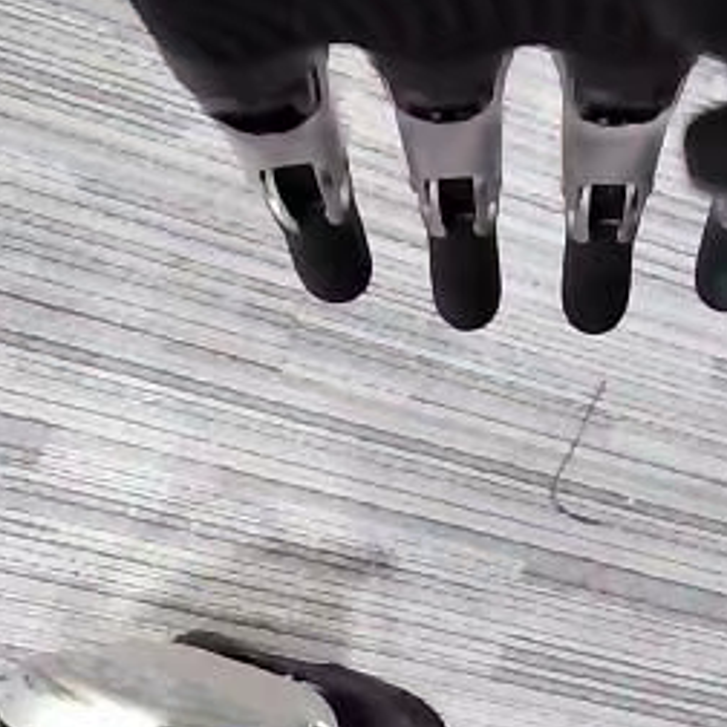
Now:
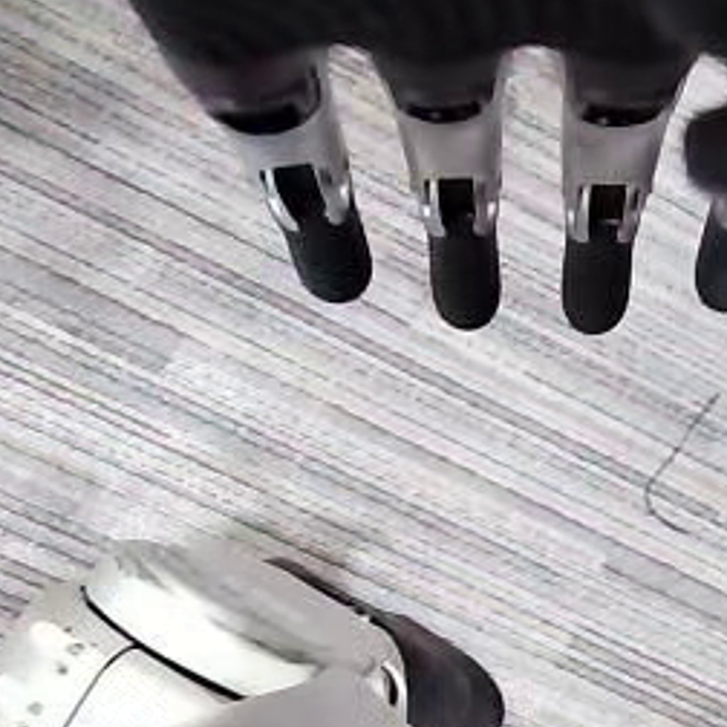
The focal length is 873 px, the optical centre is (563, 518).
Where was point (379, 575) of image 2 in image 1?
[297, 627]
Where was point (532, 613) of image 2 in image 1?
[459, 632]
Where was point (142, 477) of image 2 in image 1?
[37, 578]
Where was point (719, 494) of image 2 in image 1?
[624, 479]
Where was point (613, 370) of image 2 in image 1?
[496, 377]
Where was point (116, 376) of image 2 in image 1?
out of view
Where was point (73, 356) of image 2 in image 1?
out of view
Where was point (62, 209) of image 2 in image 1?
out of view
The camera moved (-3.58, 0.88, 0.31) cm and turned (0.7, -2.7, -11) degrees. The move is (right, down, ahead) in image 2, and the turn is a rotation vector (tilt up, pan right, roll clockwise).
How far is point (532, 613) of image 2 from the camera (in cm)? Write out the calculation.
Match in image 1: (459, 632)
Lens distortion: small
With the camera's turn undone = (459, 632) rotated by (-0.7, 2.7, 11) degrees = (479, 624)
Shift in x = 479 - 532 = -53 px
Pixels from centre = 479 - 563 = -84 px
Depth = (focal length · move right - pixels from centre · move ahead) / shift = (873 · (-3.58) - (-84) · 0.31) / (-53) = (-3125.34 - (-26.04)) / (-53) = -3099.3 / (-53) = 58.5 cm
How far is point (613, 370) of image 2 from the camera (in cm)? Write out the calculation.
Match in image 1: (496, 377)
Lens distortion: small
With the camera's turn undone = (496, 377) rotated by (-0.7, 2.7, 11) degrees = (564, 382)
Shift in x = 564 - 613 = -49 px
Pixels from centre = 564 - 563 = 1 px
Depth = (focal length · move right - pixels from centre · move ahead) / shift = (873 · (-3.58) - 1 · 0.31) / (-49) = (-3125.34 - 0.31) / (-49) = -3125.65 / (-49) = 63.8 cm
